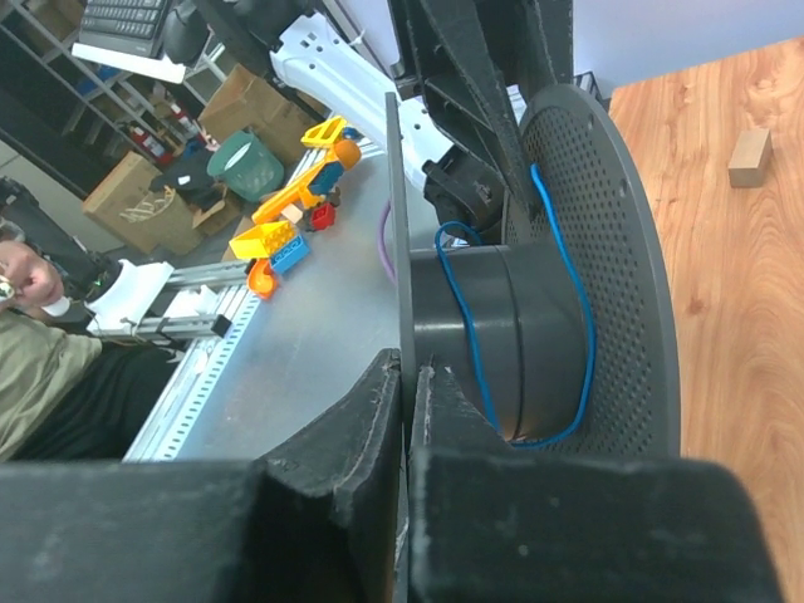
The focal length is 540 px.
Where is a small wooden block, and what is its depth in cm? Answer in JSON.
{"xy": [750, 156], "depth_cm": 48.4}
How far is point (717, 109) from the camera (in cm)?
57.2
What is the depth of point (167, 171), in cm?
363.2
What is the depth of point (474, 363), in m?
0.19
